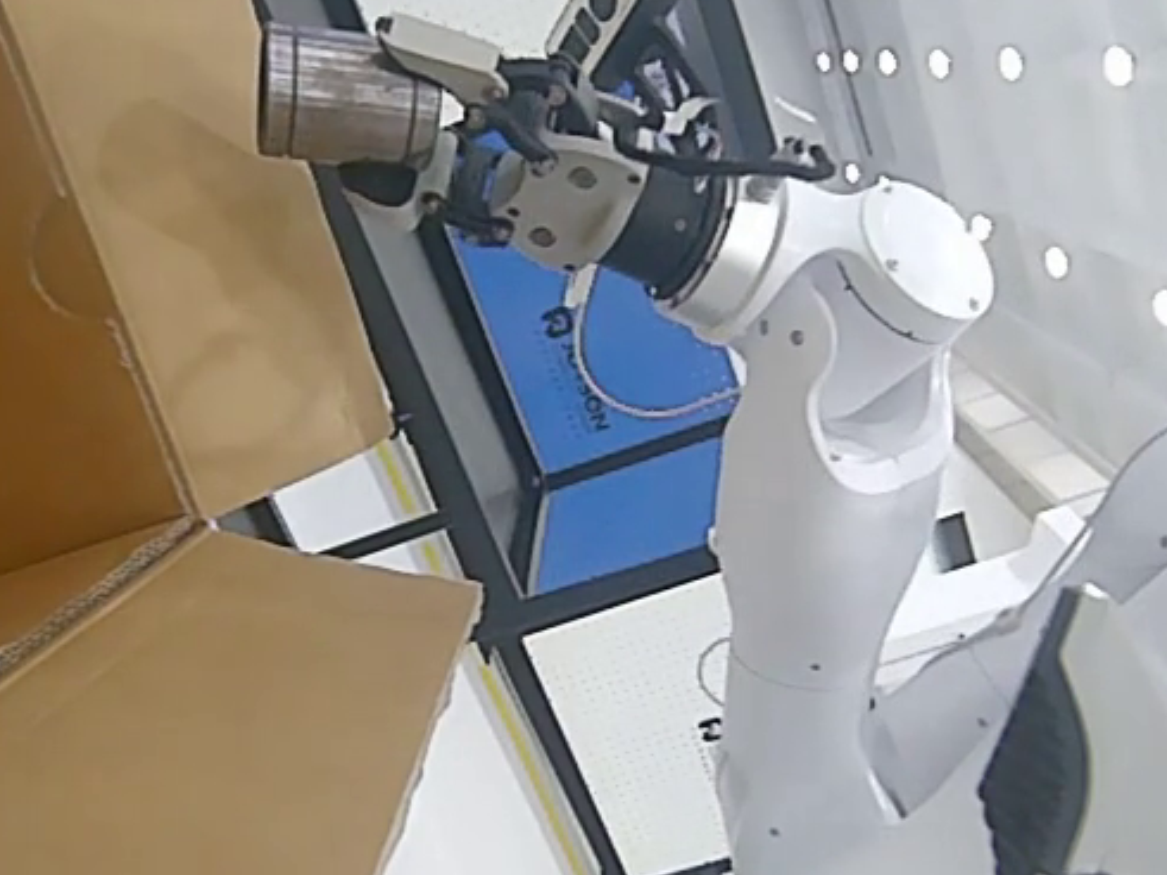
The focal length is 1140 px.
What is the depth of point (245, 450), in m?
0.524
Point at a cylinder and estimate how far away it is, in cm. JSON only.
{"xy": [329, 89], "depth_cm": 44.1}
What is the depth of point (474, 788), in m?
3.162
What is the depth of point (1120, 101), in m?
5.414
